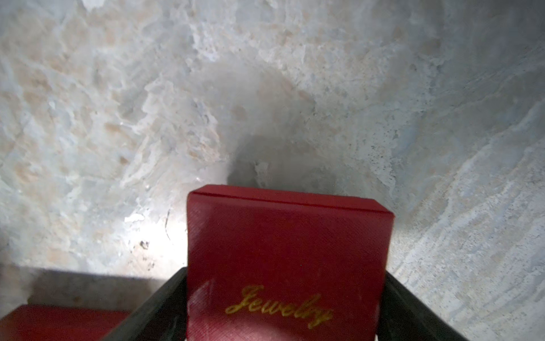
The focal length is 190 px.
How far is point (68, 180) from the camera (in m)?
0.108
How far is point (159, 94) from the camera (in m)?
0.103
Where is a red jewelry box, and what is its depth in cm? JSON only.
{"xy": [289, 251], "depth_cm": 7.6}
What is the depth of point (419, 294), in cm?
13.8
